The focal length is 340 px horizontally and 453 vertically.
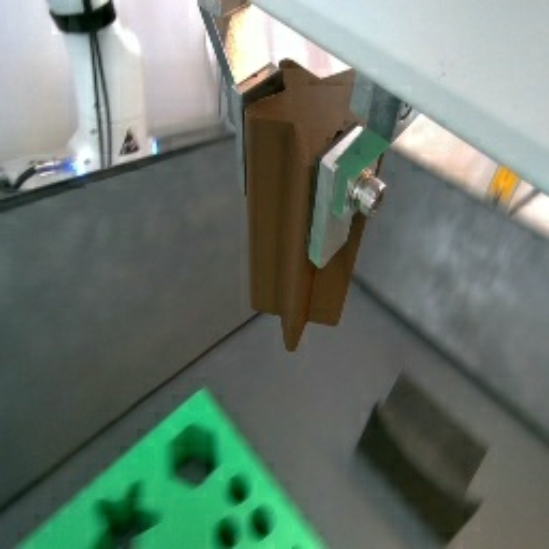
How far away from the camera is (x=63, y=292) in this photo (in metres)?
0.373

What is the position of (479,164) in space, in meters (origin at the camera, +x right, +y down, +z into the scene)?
(0.399, -0.160, 0.628)

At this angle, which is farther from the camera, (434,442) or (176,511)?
(434,442)

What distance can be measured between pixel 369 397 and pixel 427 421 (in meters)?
0.077

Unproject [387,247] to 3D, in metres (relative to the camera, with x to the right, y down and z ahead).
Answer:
(0.219, -0.040, 0.616)

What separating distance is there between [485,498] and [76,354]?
19.91 inches

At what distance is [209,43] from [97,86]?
0.590m

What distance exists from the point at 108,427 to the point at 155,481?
4.45 inches

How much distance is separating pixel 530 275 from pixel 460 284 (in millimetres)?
99

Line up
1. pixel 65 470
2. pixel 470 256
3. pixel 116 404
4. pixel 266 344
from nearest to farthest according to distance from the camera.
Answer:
pixel 65 470 < pixel 116 404 < pixel 266 344 < pixel 470 256

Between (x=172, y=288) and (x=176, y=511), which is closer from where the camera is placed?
(x=176, y=511)

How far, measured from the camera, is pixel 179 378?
45.1cm

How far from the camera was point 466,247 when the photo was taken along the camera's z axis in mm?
564

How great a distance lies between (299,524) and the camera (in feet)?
1.027

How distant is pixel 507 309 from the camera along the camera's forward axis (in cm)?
52.2

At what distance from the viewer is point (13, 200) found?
35.5cm

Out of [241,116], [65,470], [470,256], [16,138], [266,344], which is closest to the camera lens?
[241,116]

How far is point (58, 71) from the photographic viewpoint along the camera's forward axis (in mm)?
773

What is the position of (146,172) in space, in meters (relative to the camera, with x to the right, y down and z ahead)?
(-0.161, -0.104, 0.445)

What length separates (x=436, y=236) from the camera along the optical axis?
0.587 meters

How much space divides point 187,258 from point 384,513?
0.344 metres

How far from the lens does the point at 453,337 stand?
0.543 m

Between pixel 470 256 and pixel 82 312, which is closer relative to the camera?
pixel 82 312
